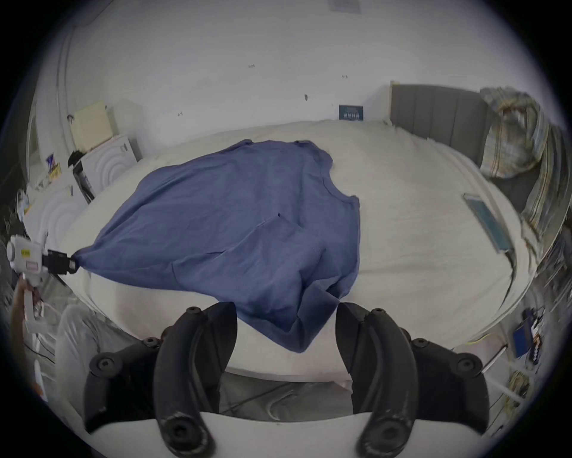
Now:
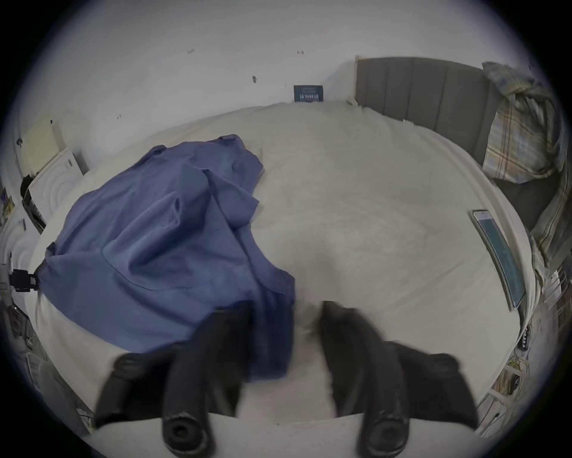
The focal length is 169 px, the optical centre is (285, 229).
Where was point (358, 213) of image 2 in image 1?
[387, 184]
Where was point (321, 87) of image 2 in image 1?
[361, 107]
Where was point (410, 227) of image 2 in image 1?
[416, 193]
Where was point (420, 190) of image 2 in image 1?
[426, 180]
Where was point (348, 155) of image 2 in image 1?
[382, 159]
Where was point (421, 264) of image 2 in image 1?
[421, 208]
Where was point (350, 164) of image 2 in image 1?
[384, 164]
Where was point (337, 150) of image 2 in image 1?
[376, 156]
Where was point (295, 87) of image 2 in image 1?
[340, 106]
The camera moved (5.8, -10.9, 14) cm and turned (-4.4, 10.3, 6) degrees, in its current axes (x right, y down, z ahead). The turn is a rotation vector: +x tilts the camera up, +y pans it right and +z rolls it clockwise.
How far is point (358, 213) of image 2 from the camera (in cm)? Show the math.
In image 1: (387, 184)
Lens distortion: too large to triangulate
Depth by eye ≈ 16.5 cm
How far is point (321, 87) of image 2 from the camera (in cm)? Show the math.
In image 1: (361, 107)
Lens distortion: too large to triangulate
Depth by eye ≈ 76.0 cm
